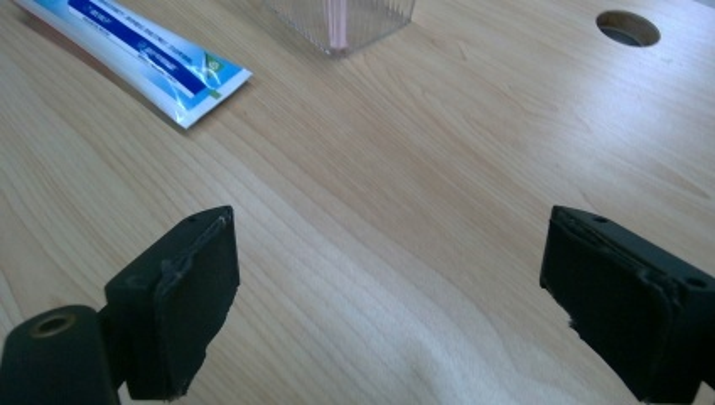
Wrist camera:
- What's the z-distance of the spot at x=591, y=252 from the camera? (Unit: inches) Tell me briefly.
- The camera sees the spot at x=591, y=252 at a depth of 2.8 in.
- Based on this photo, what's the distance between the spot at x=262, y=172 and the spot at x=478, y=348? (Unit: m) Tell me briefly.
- The distance from the spot at x=262, y=172 to the spot at x=478, y=348 is 0.145 m.
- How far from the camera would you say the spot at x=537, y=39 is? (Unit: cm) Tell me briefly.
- The distance from the camera to the spot at x=537, y=39 is 28.6 cm.
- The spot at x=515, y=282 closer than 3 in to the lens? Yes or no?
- no
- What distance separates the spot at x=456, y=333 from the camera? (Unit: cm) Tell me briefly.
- Along the camera's viewing axis, the spot at x=456, y=333 is 17.0 cm out.
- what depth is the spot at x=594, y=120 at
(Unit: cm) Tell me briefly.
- The spot at x=594, y=120 appears at a camera distance of 24.3 cm.
